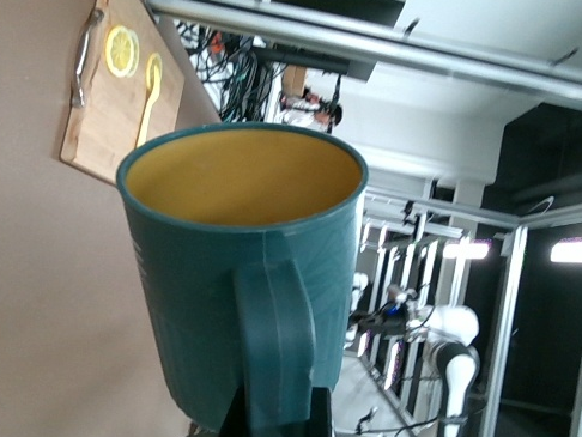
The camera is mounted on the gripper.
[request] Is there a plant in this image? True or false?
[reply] false
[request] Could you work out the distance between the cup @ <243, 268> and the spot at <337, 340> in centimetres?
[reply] 5.0 cm
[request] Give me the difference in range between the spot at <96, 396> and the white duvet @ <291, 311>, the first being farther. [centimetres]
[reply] The camera can't see the white duvet from here.
